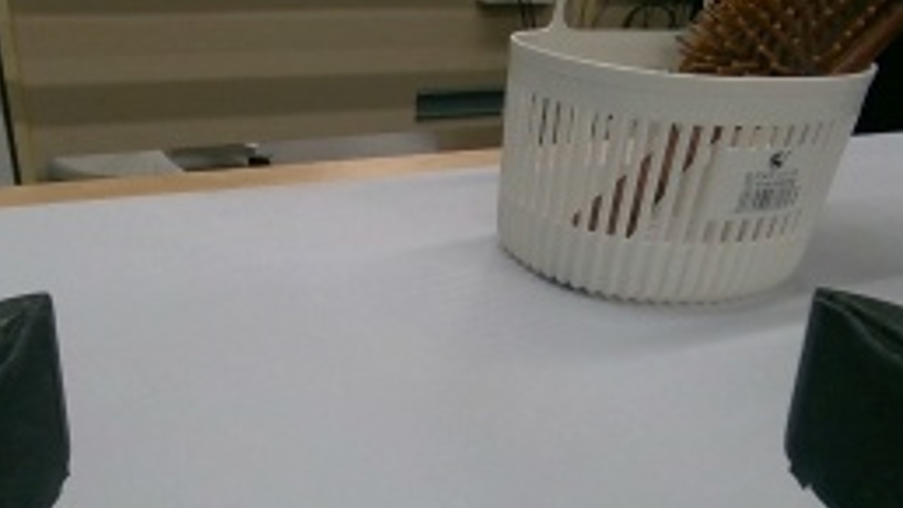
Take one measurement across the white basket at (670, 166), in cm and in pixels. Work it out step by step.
Real span ≈ 14.4 cm
Opposite edges: (512, 59), (828, 183)
Span in the image = sqrt((828 - 512)^2 + (183 - 59)^2) = 339 px
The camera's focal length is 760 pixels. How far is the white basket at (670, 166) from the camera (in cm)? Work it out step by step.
Depth = focal length * real span / span in the image = 760 * 14.4 / 339 = 32.3 cm
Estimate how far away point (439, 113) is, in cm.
163.9
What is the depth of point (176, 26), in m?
1.376
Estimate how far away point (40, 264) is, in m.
0.351
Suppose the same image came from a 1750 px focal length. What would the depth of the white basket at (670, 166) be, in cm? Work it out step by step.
Depth = focal length * real span / span in the image = 1750 * 14.4 / 339 = 74.3 cm
